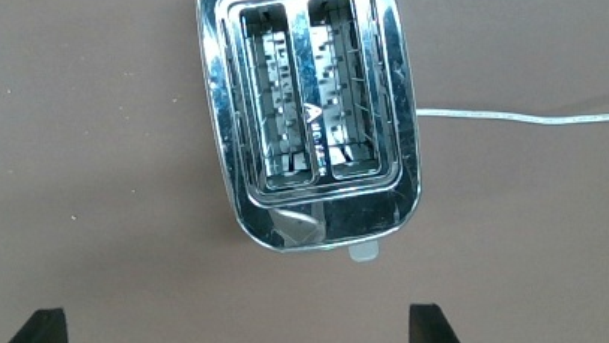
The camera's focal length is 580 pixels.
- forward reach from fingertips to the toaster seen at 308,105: 11.1in.
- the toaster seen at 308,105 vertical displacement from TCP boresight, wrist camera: Up by 1.1in.
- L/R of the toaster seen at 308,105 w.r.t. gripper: Right.
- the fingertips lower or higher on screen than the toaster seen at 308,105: Lower.
